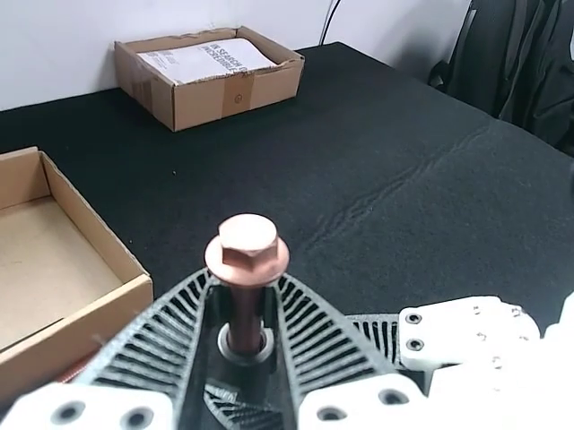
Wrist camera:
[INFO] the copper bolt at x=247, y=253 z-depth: 10.6 centimetres.
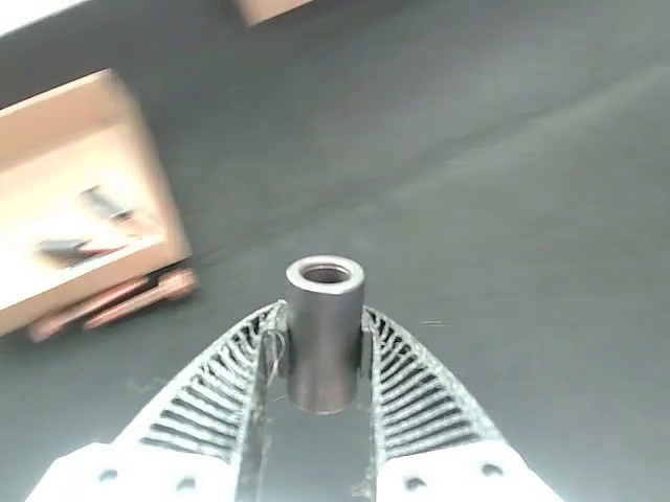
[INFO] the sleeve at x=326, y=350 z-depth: 12.2 centimetres.
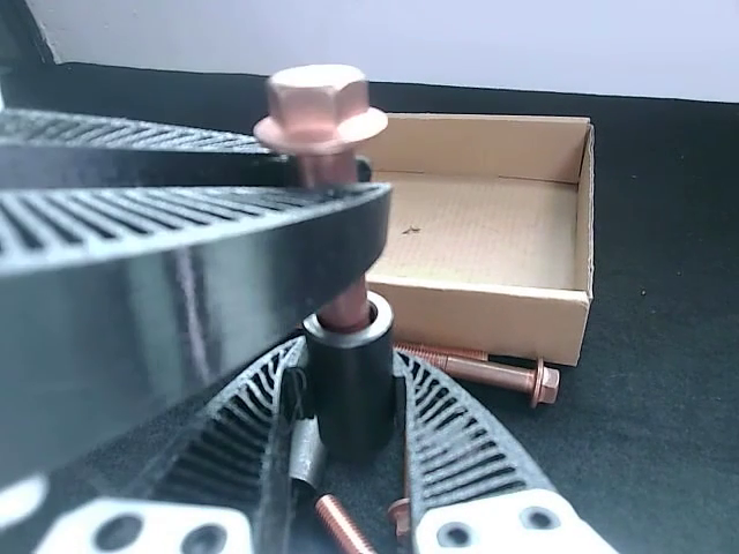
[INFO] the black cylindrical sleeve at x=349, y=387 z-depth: 11.5 centimetres.
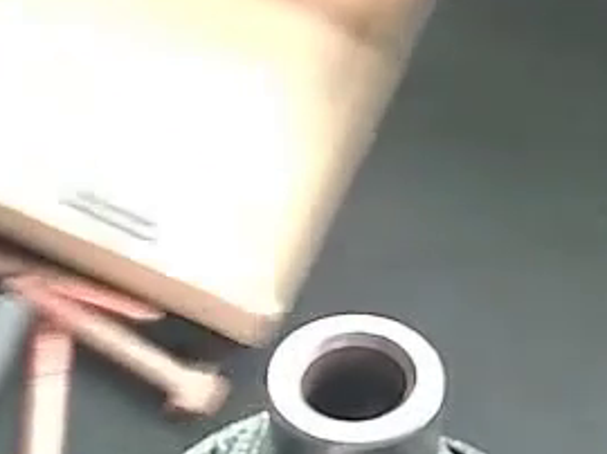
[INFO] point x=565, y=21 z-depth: 45.2 centimetres.
